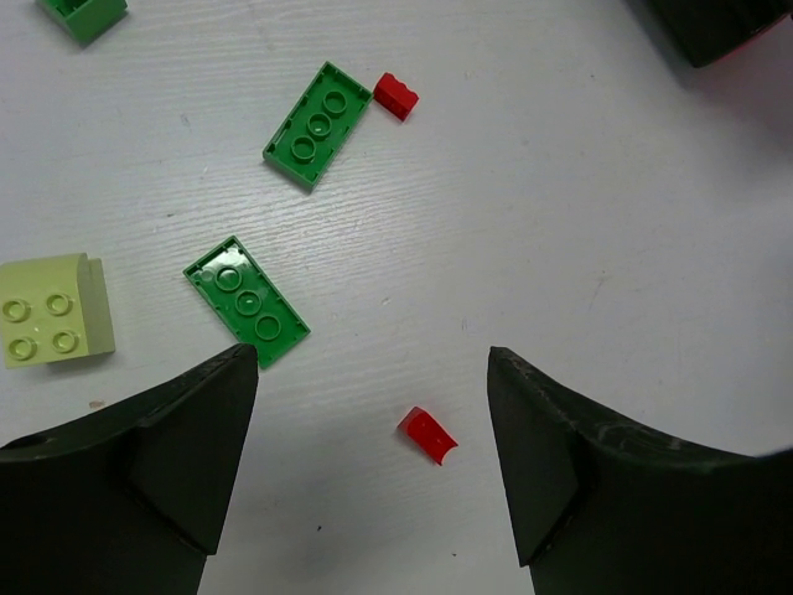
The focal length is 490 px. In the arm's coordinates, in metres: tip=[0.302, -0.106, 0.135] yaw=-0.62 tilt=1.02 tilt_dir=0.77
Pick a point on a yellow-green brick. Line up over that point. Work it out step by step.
Yellow-green brick: pixel (50, 310)
Where the gripper would land: (319, 355)
Offset right in the image: about -0.118 m
Offset up in the image: about 0.019 m
Image right, in the arm's axes = (cos(yaw), sin(yaw)) = (cos(-0.62), sin(-0.62)) = (0.814, -0.581)
Image up, in the arm's axes = (-sin(yaw), cos(yaw)) = (0.581, 0.814)
Move = offset right * image right + offset up * image up = -0.118 * (0.814, -0.581) + 0.019 * (0.581, 0.814) = (-0.085, 0.084) m
Target = tip + move = (0.302, -0.106) + (-0.085, 0.084) = (0.217, -0.022) m
Distance to move = sqrt((-0.085)^2 + 0.084^2) = 0.120 m
Lined up to begin with (within 0.02 m)? 0.120 >= 0.02, so no
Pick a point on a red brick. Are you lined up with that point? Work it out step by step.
Red brick: pixel (429, 434)
Where the gripper would land: (319, 355)
Offset right in the image: about 0.059 m
Offset up in the image: about -0.044 m
Image right, in the arm's axes = (cos(yaw), sin(yaw)) = (cos(-0.62), sin(-0.62)) = (0.814, -0.581)
Image up, in the arm's axes = (-sin(yaw), cos(yaw)) = (0.581, 0.814)
Move = offset right * image right + offset up * image up = 0.059 * (0.814, -0.581) + (-0.044) * (0.581, 0.814) = (0.022, -0.070) m
Target = tip + move = (0.302, -0.106) + (0.022, -0.070) = (0.324, -0.176) m
Distance to move = sqrt(0.022^2 + (-0.070)^2) = 0.073 m
Lined up (within 0.02 m)? 0.073 >= 0.02, so no
